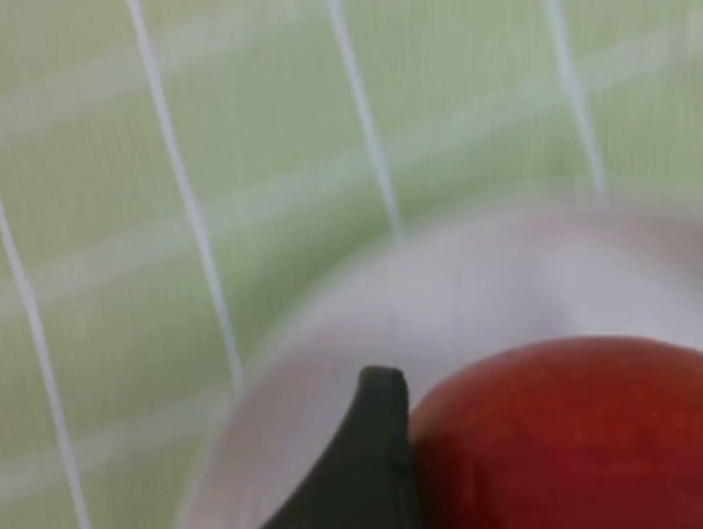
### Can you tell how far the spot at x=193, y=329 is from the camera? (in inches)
7.6 in

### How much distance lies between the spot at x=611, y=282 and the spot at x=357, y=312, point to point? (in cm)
6.0 cm

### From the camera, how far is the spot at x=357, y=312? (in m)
0.178 m

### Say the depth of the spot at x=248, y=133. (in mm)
194 mm

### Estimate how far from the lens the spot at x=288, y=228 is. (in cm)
19.1 cm

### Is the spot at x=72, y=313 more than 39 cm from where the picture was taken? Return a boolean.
False

